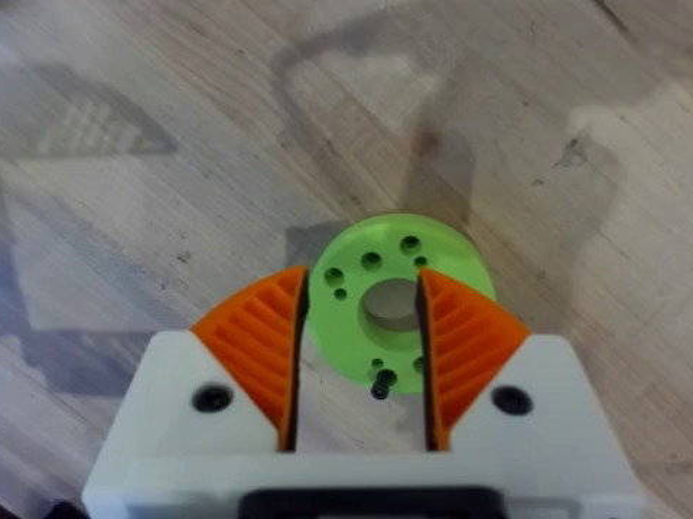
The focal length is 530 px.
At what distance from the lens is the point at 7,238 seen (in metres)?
0.281

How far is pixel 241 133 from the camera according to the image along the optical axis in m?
0.243

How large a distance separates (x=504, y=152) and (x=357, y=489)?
0.579ft

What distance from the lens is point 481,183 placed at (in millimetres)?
237

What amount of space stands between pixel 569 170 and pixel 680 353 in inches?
4.29

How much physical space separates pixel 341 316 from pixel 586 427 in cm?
15.2

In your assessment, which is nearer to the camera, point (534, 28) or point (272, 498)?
point (272, 498)

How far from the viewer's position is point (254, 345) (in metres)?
0.135

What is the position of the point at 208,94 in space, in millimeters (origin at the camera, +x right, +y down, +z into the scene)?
(-62, -75, 238)

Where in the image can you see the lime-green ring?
(387, 320)

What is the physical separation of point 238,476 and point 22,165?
23.7cm

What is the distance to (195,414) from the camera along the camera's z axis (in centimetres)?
11.0

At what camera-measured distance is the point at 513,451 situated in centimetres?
10.2

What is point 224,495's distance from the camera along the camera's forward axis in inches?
3.67

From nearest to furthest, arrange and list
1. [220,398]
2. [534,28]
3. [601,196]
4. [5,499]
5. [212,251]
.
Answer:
[220,398] → [534,28] → [601,196] → [212,251] → [5,499]

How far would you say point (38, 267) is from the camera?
286 millimetres

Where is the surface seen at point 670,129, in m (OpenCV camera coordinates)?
(0.135, -0.054, 0.218)

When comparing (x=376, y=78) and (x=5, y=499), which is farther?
(x=5, y=499)
